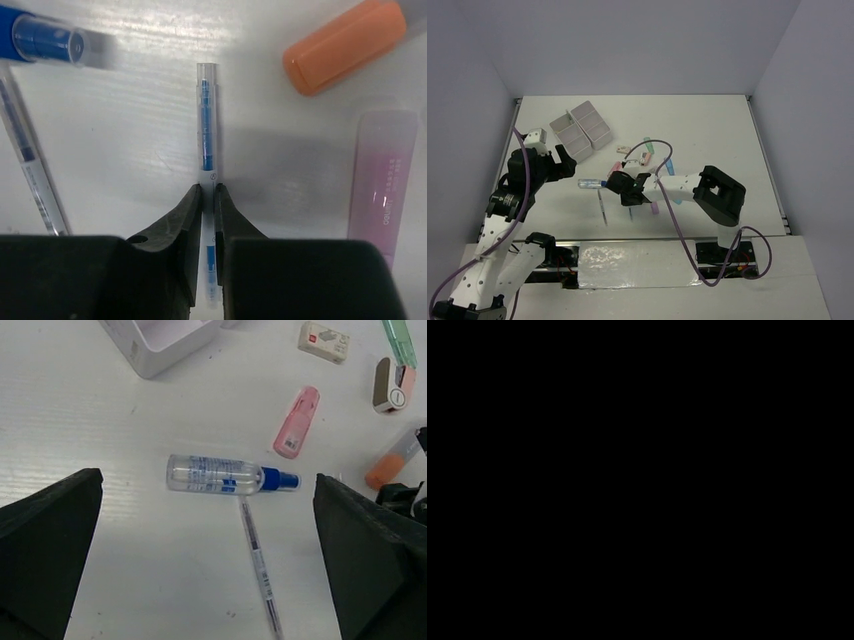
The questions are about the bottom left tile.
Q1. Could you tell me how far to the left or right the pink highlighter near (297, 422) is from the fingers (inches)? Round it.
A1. right: 3 inches

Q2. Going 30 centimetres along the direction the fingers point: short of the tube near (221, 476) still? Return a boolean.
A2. false

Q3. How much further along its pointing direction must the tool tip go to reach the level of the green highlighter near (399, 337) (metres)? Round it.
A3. roughly 0.32 metres

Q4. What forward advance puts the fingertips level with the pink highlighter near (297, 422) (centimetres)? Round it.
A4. roughly 19 centimetres

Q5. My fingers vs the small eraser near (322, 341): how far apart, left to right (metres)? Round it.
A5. right: 0.12 metres

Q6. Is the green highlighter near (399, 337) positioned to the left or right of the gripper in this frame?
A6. right

